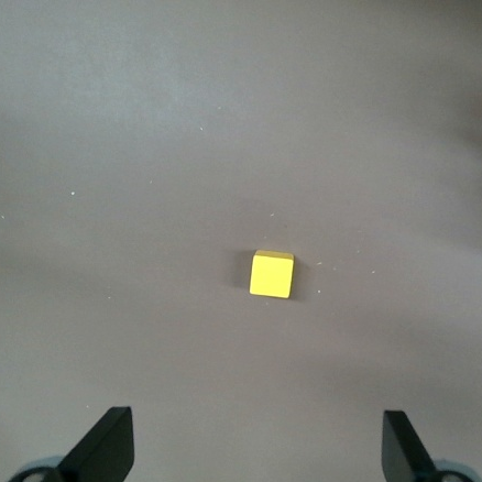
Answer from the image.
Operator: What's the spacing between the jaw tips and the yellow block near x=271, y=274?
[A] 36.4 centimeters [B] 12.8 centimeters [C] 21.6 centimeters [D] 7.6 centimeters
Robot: A
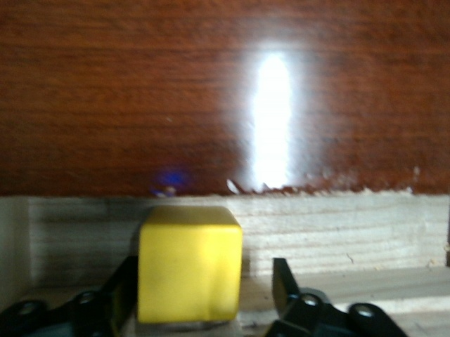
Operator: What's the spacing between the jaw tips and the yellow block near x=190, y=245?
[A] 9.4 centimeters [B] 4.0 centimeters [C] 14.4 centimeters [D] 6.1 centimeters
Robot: B
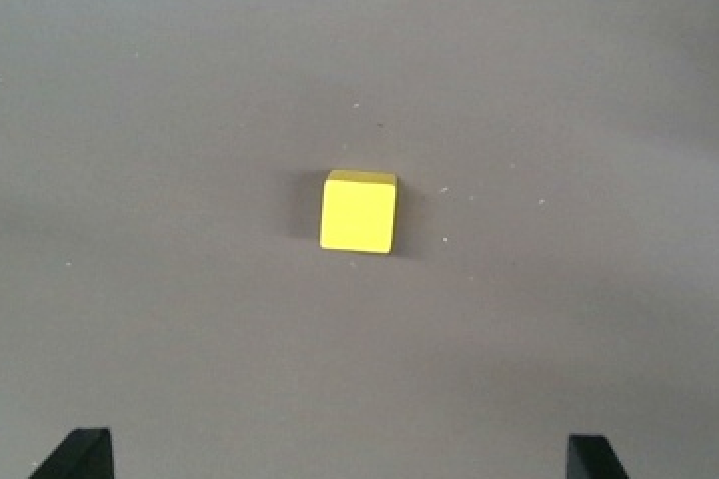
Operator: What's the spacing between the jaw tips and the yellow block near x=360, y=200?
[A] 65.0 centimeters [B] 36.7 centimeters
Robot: B
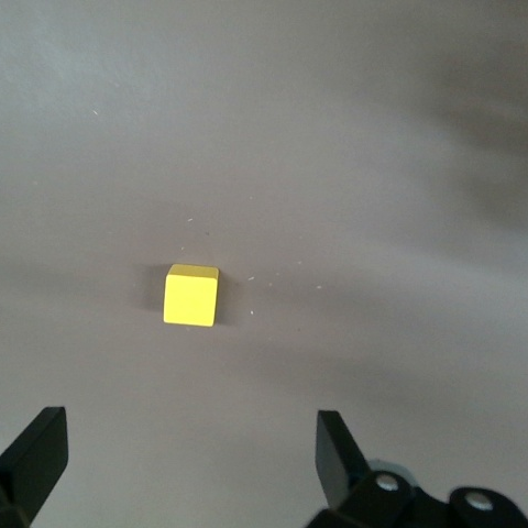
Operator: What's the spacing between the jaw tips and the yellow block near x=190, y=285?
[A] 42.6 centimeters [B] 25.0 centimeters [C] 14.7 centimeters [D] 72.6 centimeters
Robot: B
